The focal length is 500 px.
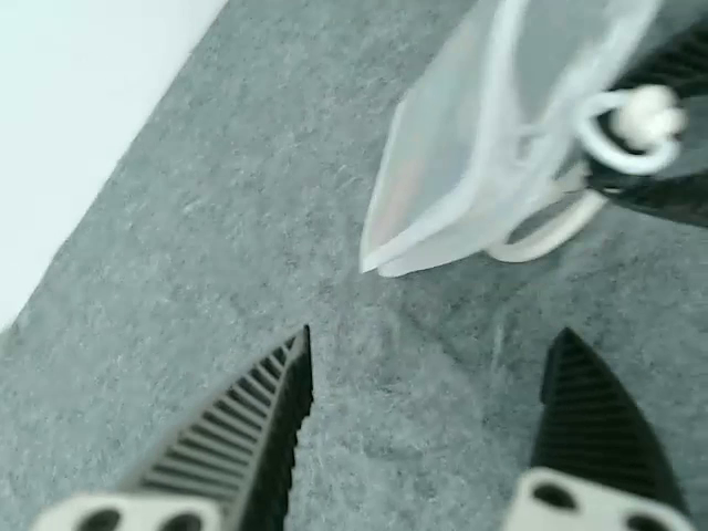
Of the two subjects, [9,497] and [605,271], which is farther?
[9,497]

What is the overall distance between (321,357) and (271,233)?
10.7 cm

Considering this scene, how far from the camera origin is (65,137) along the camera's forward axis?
0.447m

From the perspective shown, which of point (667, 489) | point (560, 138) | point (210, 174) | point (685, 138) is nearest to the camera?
point (667, 489)

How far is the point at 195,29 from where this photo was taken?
0.464 m

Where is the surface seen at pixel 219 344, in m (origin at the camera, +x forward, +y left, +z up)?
(0.386, 0.102, -0.057)

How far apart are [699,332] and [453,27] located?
239 mm

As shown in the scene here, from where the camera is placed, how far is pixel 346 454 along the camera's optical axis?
318 millimetres

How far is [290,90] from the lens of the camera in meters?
0.390

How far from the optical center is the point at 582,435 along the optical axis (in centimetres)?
9.1

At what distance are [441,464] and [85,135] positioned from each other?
0.412m

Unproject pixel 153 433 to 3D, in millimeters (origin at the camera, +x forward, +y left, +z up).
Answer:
(397, 158, -129)

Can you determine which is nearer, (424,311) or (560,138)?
(560,138)

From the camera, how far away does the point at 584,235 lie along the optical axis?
28.2 cm

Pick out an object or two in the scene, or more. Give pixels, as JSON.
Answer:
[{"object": "pouch", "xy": [487, 155]}]

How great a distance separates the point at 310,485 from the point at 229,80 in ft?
1.080

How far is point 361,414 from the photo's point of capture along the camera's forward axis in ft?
1.041

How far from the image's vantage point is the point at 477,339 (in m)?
0.296
